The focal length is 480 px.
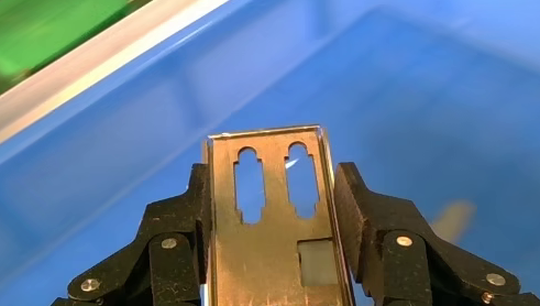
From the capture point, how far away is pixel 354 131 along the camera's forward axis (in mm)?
308

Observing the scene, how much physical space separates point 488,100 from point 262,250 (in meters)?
0.22

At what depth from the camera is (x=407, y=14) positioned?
0.37 meters

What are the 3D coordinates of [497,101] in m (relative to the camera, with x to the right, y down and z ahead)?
(0.140, -0.031, 0.305)

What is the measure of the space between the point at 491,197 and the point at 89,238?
225 mm

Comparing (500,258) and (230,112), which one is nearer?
(500,258)

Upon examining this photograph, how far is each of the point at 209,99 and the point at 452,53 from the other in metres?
0.17

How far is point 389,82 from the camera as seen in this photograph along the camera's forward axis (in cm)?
33.0

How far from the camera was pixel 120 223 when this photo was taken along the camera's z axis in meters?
0.28

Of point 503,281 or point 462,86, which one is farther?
point 462,86

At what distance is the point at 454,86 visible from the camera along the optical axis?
12.53 inches

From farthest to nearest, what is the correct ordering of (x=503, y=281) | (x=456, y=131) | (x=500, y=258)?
(x=456, y=131), (x=500, y=258), (x=503, y=281)

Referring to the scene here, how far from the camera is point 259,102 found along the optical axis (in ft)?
1.09

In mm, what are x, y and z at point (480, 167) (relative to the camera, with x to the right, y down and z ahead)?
(119, 9, 278)

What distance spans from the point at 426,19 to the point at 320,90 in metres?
0.10

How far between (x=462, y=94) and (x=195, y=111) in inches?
6.70

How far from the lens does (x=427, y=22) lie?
1.177 feet

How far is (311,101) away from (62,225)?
17.7 cm

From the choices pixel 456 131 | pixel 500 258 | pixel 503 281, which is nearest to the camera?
pixel 503 281

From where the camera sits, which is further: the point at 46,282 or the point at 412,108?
the point at 412,108

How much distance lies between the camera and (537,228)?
247mm

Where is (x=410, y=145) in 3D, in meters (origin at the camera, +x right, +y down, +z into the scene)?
(0.084, -0.004, 0.295)

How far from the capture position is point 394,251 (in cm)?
11.5
